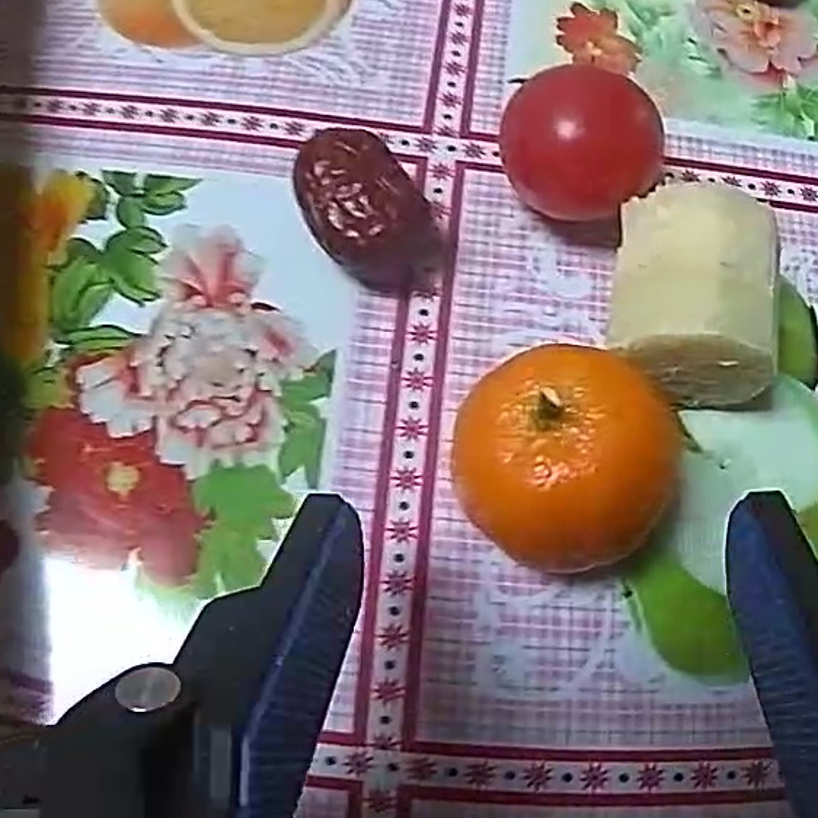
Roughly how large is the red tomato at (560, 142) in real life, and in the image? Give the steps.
Physical span ≈ 3.1 cm
Opposite edges: (499, 142), (662, 142)
Apparent span = 662 − 499 = 163 px
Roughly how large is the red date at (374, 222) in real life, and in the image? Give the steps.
Physical span ≈ 3.2 cm
Opposite edges: (309, 138), (412, 272)
Apparent span = √((412 − 309)² + (272 − 138)²) = 169 px
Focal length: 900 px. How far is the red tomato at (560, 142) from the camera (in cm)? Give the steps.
Depth = focal length × physical span / apparent span = 900 × 3.1 / 163 = 17.1 cm
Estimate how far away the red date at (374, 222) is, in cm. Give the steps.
Depth = focal length × physical span / apparent span = 900 × 3.2 / 169 = 17.0 cm
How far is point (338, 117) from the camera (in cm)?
18.6
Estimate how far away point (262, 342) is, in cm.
16.0
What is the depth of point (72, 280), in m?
0.158
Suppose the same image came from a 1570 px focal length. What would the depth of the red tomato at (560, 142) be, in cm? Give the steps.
Depth = focal length × physical span / apparent span = 1570 × 3.1 / 163 = 29.9 cm
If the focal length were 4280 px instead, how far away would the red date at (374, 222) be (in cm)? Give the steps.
Depth = focal length × physical span / apparent span = 4280 × 3.2 / 169 = 81.0 cm
